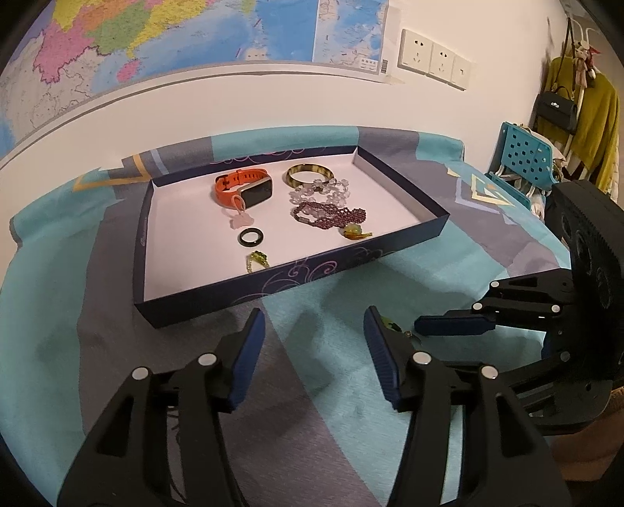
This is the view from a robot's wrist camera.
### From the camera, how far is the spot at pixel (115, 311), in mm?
140 millimetres

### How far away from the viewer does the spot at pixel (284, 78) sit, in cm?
29.2 centimetres

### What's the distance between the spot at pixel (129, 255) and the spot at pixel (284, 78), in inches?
12.4 inches

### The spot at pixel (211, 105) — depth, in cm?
27.4 centimetres

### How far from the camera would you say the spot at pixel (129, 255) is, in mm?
181 millimetres

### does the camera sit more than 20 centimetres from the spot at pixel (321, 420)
no

